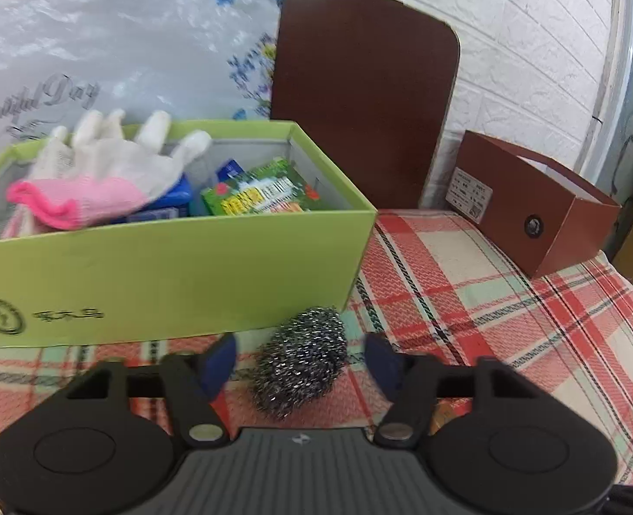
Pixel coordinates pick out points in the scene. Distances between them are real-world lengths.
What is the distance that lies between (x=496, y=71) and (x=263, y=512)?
1.621ft

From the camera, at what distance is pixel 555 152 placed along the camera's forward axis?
0.483m

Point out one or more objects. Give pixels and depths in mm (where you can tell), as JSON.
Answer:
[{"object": "dark brown board", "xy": [362, 96], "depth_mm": 288}, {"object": "brown open box", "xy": [535, 213], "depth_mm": 289}, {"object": "steel wool scrubber", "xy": [301, 357]}, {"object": "green box", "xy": [166, 279], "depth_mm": 148}]

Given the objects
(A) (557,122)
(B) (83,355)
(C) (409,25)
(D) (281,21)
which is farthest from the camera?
(A) (557,122)

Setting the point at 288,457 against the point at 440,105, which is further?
the point at 440,105

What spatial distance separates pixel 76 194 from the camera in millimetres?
127

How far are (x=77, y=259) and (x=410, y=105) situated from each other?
0.330 m

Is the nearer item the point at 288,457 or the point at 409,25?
the point at 288,457

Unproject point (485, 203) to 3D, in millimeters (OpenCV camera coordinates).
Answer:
(208, -66, 355)

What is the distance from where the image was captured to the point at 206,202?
0.187 meters

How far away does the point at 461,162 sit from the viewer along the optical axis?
381 mm

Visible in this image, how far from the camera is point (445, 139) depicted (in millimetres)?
384

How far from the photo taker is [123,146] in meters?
0.176

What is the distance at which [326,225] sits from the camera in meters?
0.162

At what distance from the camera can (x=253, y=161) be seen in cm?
28.3

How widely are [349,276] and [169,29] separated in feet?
0.784

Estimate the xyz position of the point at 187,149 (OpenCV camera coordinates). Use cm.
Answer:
(-8.8, -7.4, 20.0)

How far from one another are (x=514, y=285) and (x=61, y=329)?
0.386m
